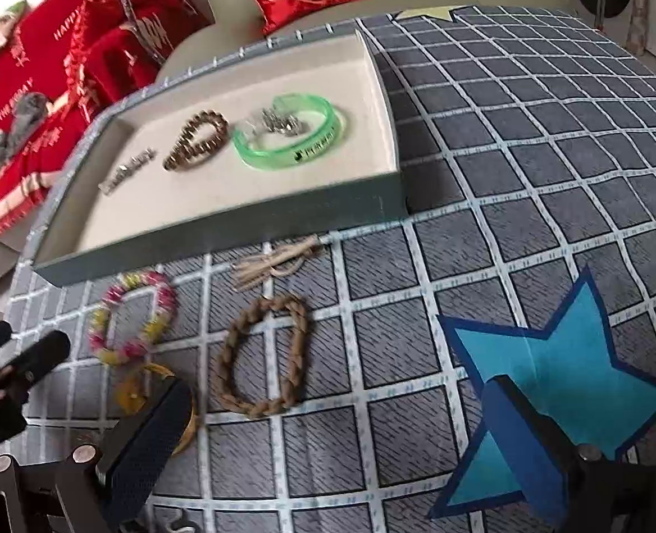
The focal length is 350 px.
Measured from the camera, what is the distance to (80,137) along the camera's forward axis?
778mm

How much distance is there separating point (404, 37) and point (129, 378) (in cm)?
39.2

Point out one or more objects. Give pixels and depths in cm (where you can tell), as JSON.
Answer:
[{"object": "grey-blue tray", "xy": [209, 229], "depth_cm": 18.0}, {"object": "green bangle", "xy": [289, 131]}, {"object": "blue paper star", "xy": [547, 375], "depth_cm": 12.2}, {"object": "pink-yellow bead bracelet", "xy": [131, 317]}]

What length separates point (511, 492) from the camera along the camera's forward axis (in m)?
0.10

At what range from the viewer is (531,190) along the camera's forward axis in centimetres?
17.2

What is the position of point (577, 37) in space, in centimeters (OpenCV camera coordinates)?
(29.6, -28.1, 26.4)

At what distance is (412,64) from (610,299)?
25.2 centimetres

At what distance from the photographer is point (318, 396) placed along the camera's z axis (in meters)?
0.14

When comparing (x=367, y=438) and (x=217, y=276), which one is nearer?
(x=367, y=438)

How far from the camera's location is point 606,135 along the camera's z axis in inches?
7.06

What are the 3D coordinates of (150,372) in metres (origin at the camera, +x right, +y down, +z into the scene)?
(-0.099, 0.058, 0.168)

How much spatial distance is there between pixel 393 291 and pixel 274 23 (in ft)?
2.71

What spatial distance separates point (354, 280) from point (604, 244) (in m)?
0.14

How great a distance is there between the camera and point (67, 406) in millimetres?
172

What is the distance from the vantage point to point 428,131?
8.40 inches

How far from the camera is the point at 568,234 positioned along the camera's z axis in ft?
0.49

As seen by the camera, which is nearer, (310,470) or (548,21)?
(310,470)

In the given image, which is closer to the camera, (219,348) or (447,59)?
(219,348)
